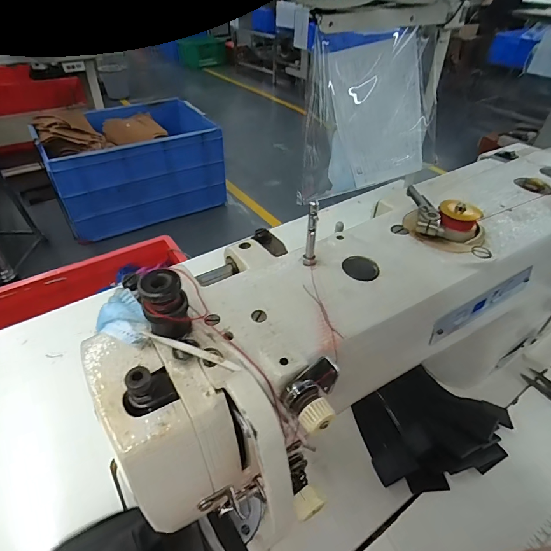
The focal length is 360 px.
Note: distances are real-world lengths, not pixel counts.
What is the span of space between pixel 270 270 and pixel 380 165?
0.50 meters

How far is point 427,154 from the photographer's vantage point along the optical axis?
2.224 feet

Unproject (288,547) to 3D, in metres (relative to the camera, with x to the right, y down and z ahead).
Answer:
(0.010, 0.214, 0.284)

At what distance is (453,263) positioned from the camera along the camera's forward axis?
0.22 meters

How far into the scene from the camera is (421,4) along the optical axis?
0.49m

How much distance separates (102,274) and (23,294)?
0.20 m

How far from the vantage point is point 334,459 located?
1.125ft

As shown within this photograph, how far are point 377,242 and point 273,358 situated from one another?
0.366ft

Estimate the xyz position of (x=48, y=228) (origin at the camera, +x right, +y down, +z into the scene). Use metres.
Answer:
(-1.320, -0.275, 2.094)

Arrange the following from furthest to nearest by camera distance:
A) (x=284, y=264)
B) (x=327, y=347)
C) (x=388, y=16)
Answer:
(x=388, y=16), (x=284, y=264), (x=327, y=347)

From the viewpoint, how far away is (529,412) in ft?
1.23

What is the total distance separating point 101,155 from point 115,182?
144 mm

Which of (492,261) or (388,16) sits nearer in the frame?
(492,261)

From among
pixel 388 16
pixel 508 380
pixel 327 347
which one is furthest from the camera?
pixel 388 16

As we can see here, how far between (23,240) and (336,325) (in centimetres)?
215.7

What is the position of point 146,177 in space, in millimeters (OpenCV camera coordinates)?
(-700, -534, 1959)

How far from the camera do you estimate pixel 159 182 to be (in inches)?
79.40

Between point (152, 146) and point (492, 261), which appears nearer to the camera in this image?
point (492, 261)

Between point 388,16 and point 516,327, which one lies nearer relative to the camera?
point 516,327

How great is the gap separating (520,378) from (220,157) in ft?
6.61

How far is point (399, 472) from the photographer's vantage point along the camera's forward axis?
32.2cm

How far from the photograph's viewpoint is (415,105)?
0.61 m

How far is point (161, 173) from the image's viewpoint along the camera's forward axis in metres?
2.00
